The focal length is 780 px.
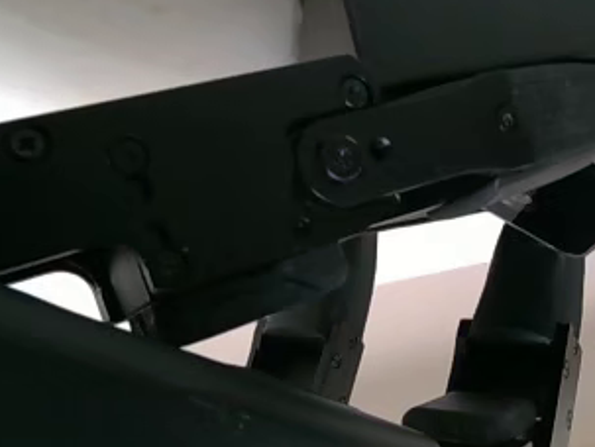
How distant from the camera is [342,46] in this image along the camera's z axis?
0.122m

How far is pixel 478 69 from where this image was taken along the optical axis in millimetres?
113

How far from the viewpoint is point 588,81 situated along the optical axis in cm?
11.3

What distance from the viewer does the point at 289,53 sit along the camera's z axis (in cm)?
17.5

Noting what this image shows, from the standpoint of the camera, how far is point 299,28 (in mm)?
163

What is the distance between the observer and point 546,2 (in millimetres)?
117
